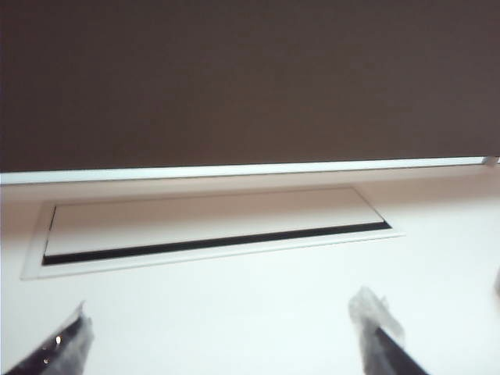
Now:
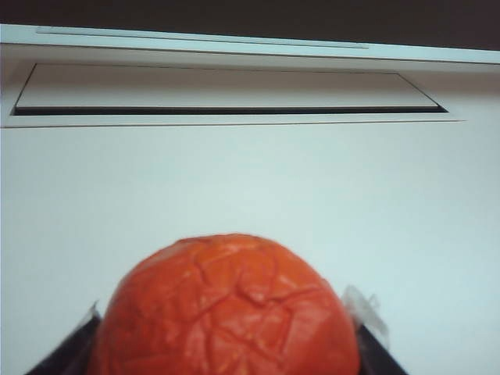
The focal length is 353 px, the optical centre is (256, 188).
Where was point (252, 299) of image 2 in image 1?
out of view
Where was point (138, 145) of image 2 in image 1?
[145, 288]
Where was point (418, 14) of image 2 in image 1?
[365, 139]
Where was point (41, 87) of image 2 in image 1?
[62, 232]
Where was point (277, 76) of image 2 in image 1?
[254, 199]
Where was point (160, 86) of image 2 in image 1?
[159, 220]
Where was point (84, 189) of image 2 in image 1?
[106, 338]
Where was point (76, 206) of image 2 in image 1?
[101, 355]
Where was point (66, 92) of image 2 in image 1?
[83, 235]
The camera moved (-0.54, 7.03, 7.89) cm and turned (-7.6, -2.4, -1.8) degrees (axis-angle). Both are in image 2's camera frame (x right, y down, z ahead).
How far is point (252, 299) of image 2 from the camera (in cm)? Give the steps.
Same point in image 1: out of view, so can't triangulate
Depth ~ 7.8 cm
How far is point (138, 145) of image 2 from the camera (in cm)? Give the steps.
Same point in image 1: (145, 288)
Lens distortion: small
Without the rotation = (145, 288) rotated by (7.6, 2.4, 1.8) degrees = (162, 235)
Parallax in y = 235 - 145 = 90 px
Pixels from centre = 235 - 188 = 47 px
Depth = (focal length * move down - pixels from centre * move ahead) / parallax = (353 * 7.03 - 47 * 7.89) / 90 = (2481.59 - 370.83) / 90 = 2110.76 / 90 = 23.5 cm
